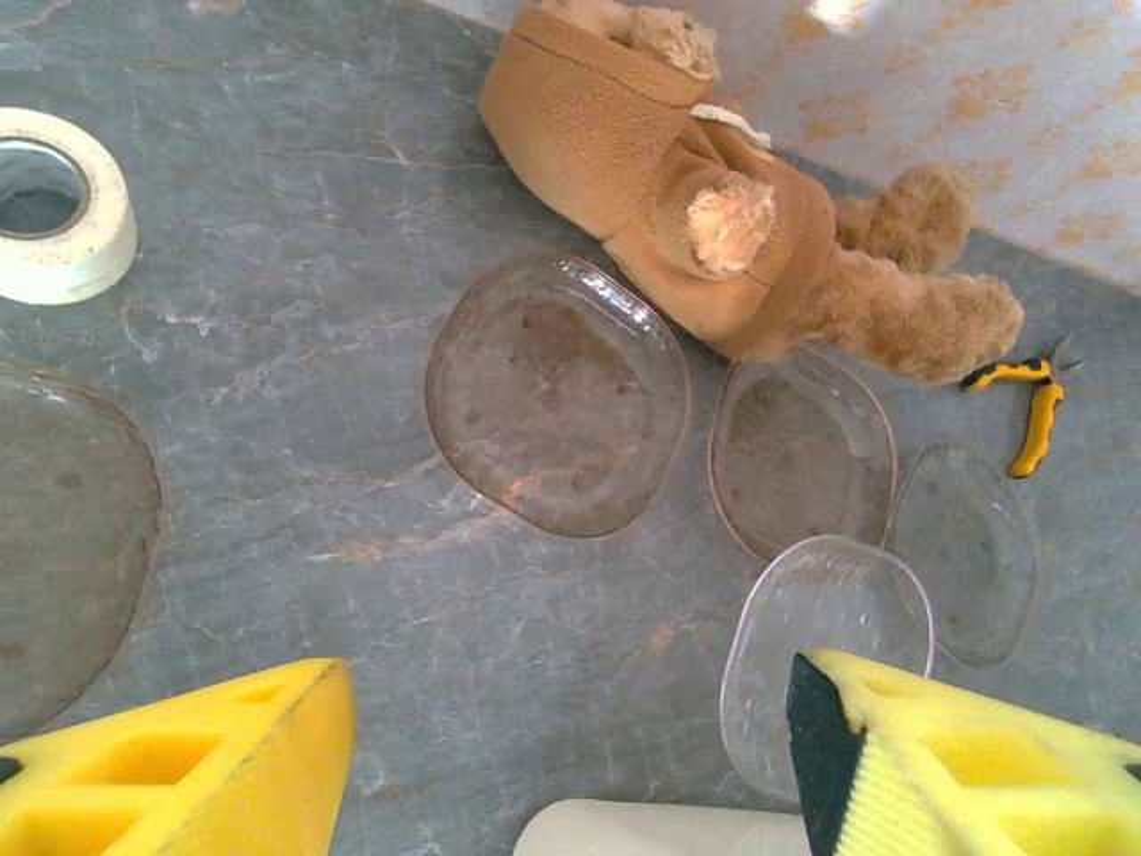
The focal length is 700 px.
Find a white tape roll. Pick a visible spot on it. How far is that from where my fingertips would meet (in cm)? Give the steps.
Where the fingertips would meet: at (570, 689), depth: about 9.4 cm
White tape roll: at (57, 263), depth: about 26.5 cm
Ahead = object depth - fingertip depth = 26.5 - 9.4 = 17.1 cm
Right of the fingertips: about -19.3 cm
Down from the fingertips: about -9.8 cm
Distance = sqrt(ahead^2 + right^2 + down^2) = sqrt(17.1^2 + (-19.3)^2 + (-9.8)^2) = 27.6 cm
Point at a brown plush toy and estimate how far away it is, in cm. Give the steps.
Location: (599, 107)
Opposite edges: (494, 62), (1000, 356)
Span in the image = sqrt((1000 - 494)^2 + (356 - 62)^2) = 585 px
Real span: about 30.2 cm
Distance from the camera = focal length * real span / span in the image = 700 * 30.2 / 585 = 36.1 cm
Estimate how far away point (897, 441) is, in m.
0.489
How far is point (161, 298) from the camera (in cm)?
30.8
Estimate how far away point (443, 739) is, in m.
0.320
